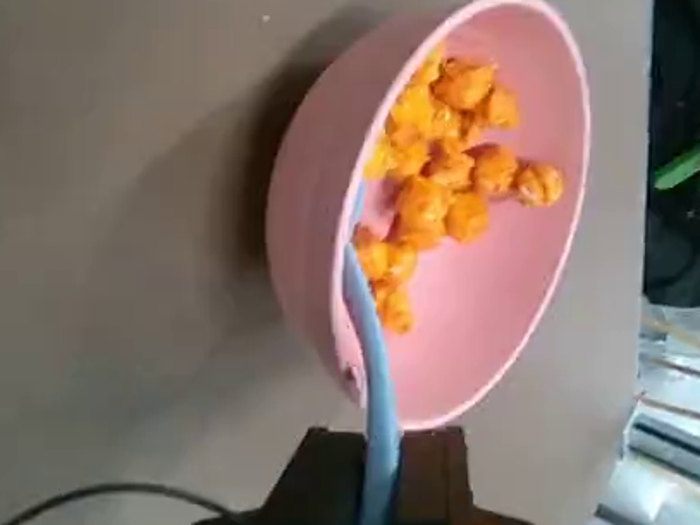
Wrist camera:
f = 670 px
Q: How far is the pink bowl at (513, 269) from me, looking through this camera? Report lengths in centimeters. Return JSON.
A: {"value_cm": 25.7}
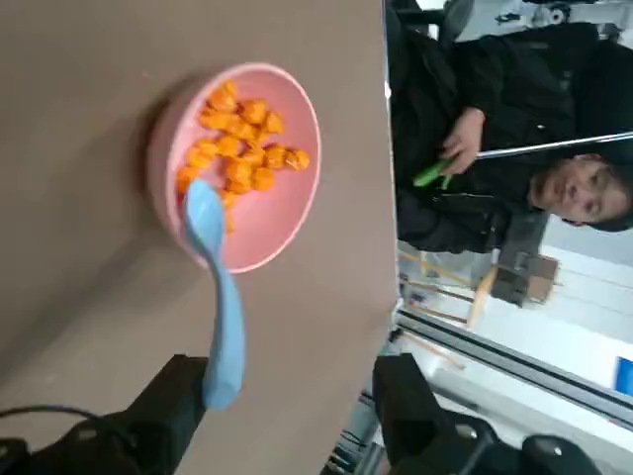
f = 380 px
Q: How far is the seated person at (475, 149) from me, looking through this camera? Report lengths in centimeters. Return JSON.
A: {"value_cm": 91.9}
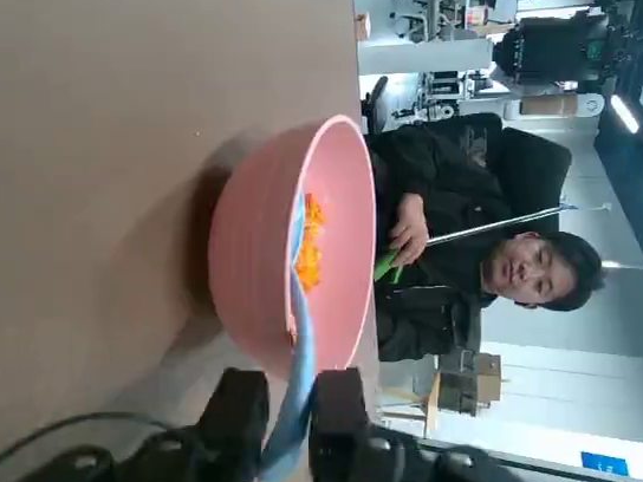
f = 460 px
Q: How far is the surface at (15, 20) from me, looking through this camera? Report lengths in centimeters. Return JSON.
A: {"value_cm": 12.1}
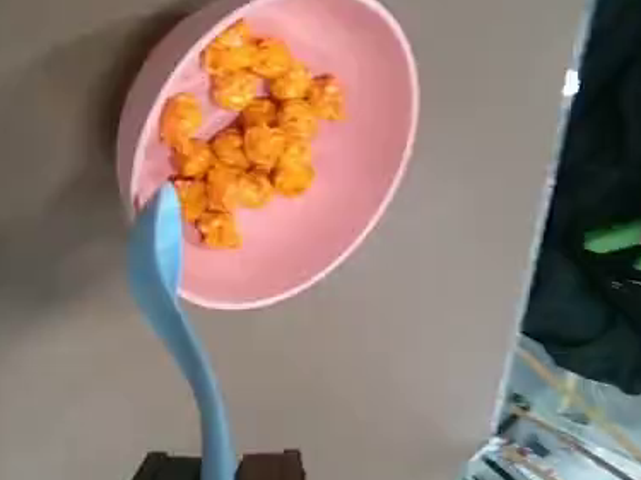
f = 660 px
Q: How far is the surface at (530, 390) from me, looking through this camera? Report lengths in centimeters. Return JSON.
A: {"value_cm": 316.8}
